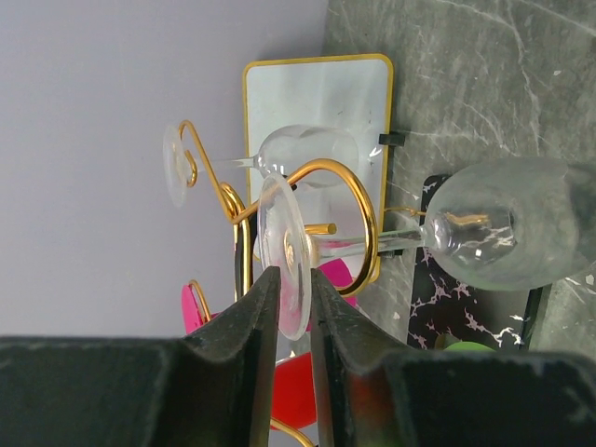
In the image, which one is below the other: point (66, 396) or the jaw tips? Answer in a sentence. In the image, point (66, 396) is below the jaw tips.
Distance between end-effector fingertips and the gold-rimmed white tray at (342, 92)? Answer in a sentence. The straight-line distance between the gripper tips and the gold-rimmed white tray is 14.5 inches.
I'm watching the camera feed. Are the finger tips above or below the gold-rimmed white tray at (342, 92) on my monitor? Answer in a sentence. The finger tips appear below the gold-rimmed white tray at (342, 92) in the image.
